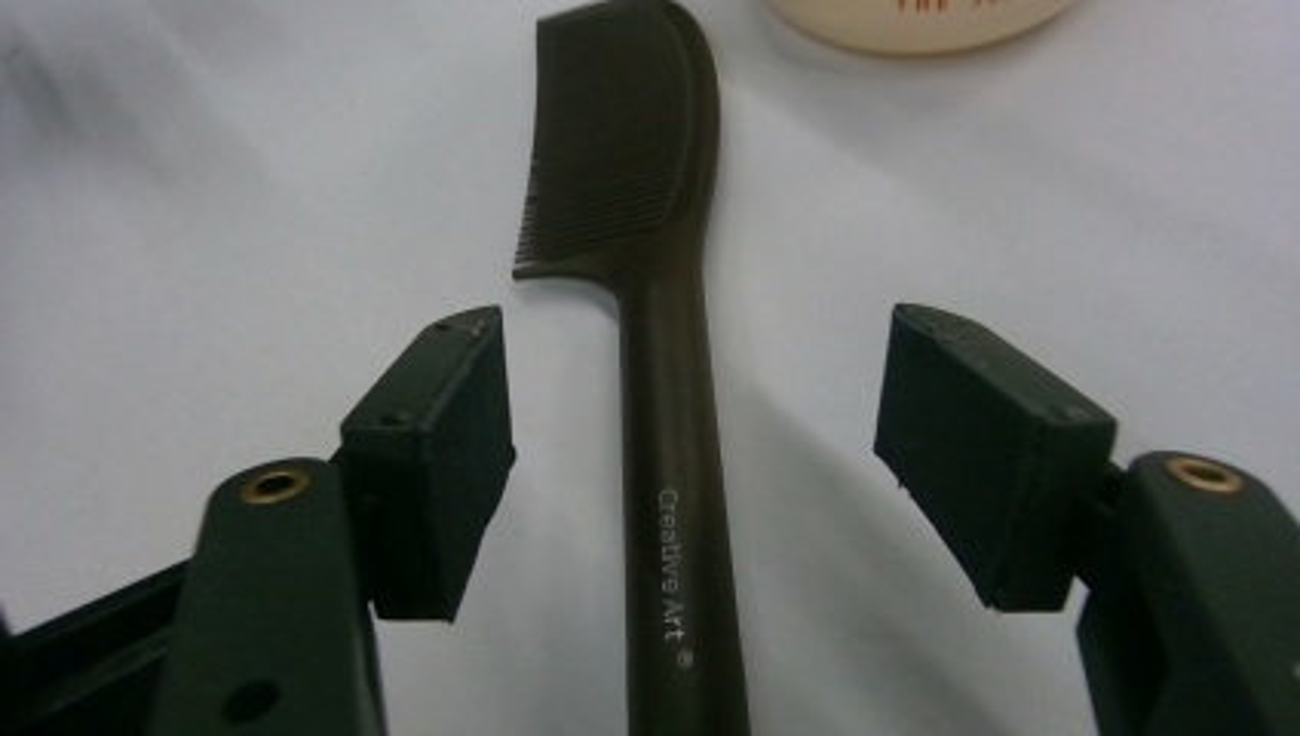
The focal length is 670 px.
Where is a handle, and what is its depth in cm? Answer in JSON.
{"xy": [685, 630], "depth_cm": 10.3}
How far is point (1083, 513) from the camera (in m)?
0.072
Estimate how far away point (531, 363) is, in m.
0.155
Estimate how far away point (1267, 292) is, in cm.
13.3
